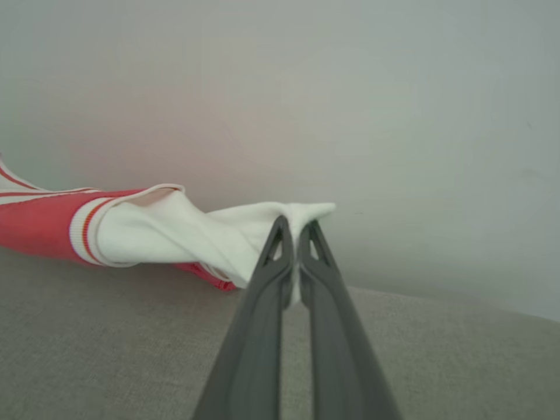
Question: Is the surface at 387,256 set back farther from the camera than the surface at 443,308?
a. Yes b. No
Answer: a.

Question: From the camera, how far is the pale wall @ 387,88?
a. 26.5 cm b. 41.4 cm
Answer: a.

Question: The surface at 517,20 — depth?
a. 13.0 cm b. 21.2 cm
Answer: b.

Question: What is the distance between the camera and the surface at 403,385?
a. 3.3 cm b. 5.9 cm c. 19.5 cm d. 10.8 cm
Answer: c.

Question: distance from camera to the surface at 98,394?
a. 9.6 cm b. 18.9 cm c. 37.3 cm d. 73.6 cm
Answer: b.

